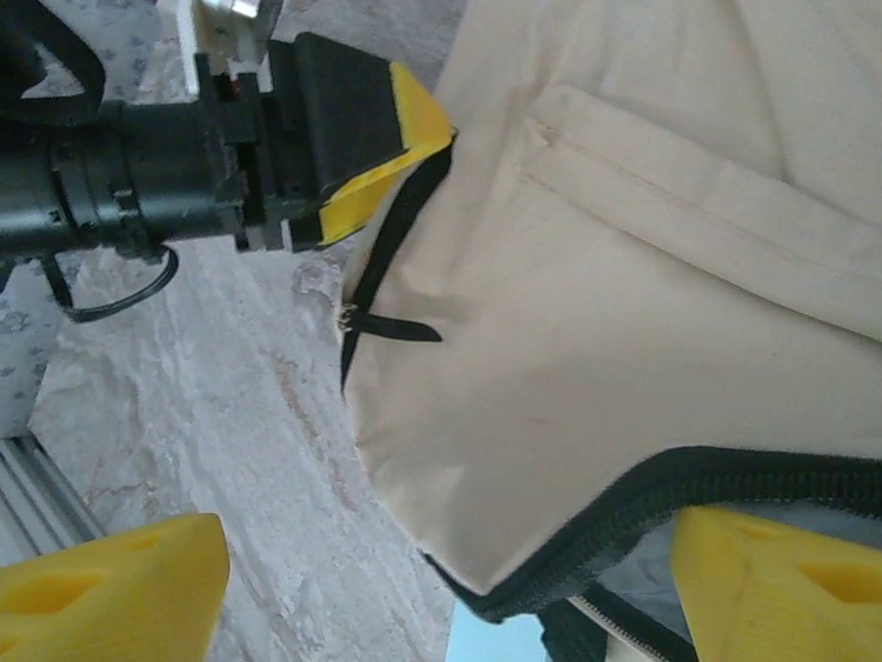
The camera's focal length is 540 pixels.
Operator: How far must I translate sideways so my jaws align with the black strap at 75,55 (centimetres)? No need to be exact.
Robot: 13 cm to the left
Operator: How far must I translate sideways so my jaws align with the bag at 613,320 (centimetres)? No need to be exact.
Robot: 7 cm to the right
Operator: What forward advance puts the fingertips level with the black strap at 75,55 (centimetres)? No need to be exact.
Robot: 14 cm
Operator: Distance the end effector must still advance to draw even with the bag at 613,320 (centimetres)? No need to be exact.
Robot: 13 cm
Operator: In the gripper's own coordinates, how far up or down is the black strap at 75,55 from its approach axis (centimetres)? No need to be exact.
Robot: 8 cm up
